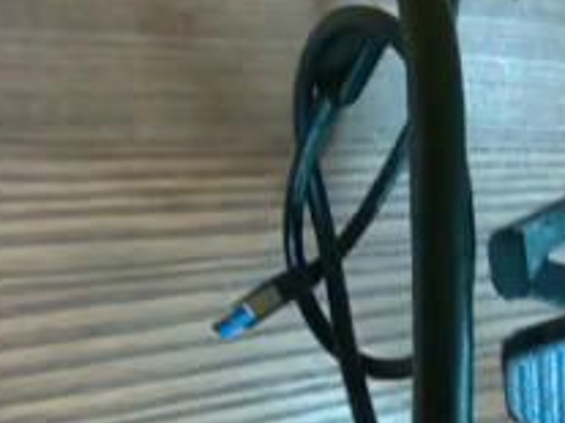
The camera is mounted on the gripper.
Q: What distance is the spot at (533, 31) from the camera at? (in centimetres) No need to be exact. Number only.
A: 31
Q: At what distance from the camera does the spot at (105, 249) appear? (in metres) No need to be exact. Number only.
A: 0.26
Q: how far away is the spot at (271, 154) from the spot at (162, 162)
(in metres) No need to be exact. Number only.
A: 0.03
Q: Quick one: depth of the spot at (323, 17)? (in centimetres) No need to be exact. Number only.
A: 27
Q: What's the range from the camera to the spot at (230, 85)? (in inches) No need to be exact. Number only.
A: 10
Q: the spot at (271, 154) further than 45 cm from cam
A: no
